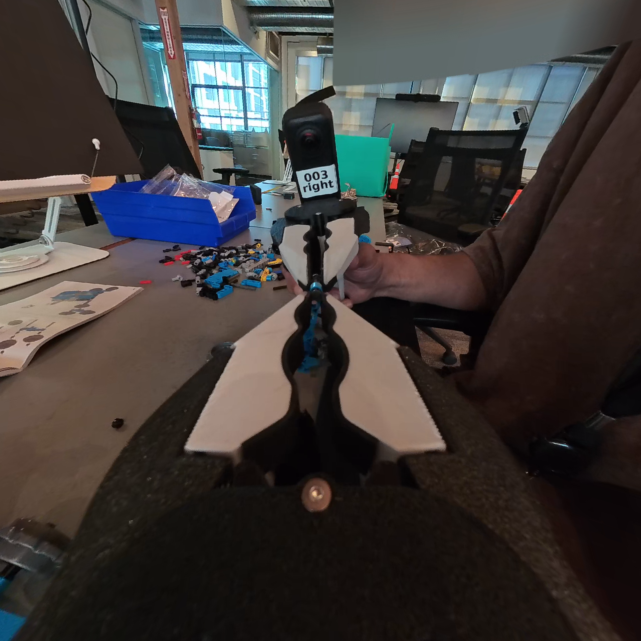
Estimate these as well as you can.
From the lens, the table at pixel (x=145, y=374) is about 27.1 cm away.
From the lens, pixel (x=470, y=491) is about 5.6 cm away.
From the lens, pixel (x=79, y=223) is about 279.1 cm away.
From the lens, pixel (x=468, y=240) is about 116.6 cm away.
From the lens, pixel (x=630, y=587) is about 15.6 cm away.
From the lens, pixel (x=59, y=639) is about 3.7 cm away.
